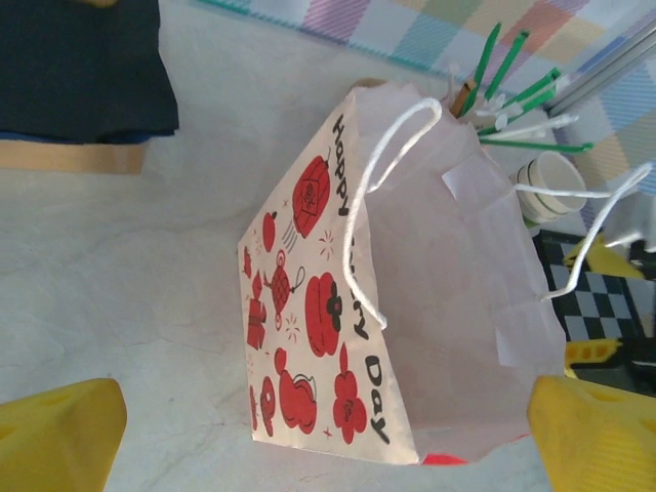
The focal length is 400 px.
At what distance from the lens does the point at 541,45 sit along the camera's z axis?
29.31 inches

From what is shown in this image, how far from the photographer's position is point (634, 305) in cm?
66.1

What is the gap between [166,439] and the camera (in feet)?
1.198

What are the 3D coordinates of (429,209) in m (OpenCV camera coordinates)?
(0.089, -0.031, 0.334)

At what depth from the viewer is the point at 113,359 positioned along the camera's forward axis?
1.219 ft

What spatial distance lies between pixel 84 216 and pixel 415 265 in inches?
13.08

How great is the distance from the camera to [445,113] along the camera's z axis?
0.295 m

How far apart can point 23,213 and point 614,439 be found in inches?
18.47

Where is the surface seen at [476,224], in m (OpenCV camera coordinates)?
(0.113, -0.017, 0.296)

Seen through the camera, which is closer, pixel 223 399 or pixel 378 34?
pixel 223 399

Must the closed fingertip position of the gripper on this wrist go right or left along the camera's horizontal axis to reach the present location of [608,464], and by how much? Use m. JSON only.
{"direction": "right", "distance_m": 0.049}

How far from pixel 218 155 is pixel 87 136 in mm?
150

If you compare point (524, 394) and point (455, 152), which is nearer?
point (524, 394)

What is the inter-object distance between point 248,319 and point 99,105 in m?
0.264

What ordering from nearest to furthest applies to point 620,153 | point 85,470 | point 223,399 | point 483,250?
point 85,470 < point 483,250 < point 223,399 < point 620,153

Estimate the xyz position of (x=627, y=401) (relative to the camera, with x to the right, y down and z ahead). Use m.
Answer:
(0.058, 0.029, 0.076)

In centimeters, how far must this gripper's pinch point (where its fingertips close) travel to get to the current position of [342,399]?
14.9

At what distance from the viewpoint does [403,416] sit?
182mm

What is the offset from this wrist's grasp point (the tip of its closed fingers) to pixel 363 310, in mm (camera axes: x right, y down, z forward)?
(21, -2, 118)

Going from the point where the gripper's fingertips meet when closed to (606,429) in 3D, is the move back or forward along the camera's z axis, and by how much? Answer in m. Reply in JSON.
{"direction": "back", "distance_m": 0.023}

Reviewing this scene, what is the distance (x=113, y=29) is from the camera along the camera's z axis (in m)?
0.437

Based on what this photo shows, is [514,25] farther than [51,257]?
Yes

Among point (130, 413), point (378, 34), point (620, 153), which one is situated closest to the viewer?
point (130, 413)

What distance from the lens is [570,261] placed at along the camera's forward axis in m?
0.393

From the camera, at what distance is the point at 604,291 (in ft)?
2.105

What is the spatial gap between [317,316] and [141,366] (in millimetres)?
212

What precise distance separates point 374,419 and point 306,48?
59.1 centimetres
